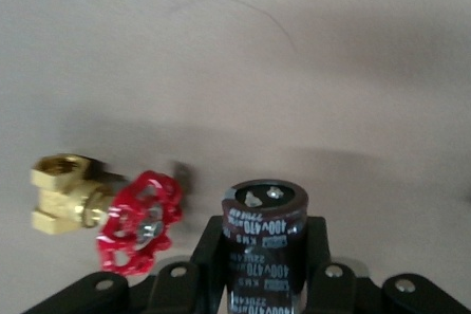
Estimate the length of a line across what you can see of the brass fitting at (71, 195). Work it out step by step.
Actual size ≈ 3.9 cm
Endpoints: (71, 154), (72, 229)
Size in pixels = √((72 - 71)² + (229 - 154)²) = 75 px
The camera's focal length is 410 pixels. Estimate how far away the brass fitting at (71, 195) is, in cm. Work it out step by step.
Depth = focal length · actual size / size in pixels = 410 · 3.9 / 75 = 21.3 cm
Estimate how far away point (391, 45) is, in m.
0.194
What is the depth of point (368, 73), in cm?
19.8
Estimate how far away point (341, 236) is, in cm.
22.0
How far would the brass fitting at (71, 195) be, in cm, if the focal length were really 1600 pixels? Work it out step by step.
Depth = focal length · actual size / size in pixels = 1600 · 3.9 / 75 = 83.2 cm
